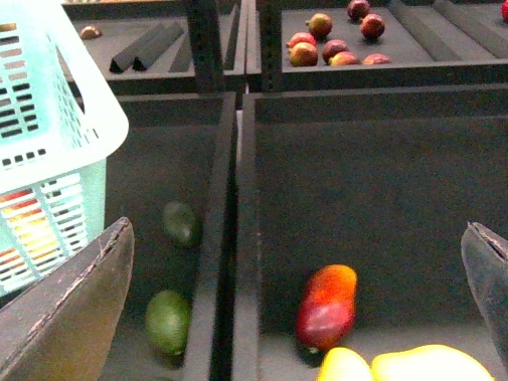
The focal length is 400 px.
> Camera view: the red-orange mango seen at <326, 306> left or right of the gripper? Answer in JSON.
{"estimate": "right"}
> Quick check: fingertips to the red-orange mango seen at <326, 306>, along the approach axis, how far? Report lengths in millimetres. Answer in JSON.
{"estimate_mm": 245}
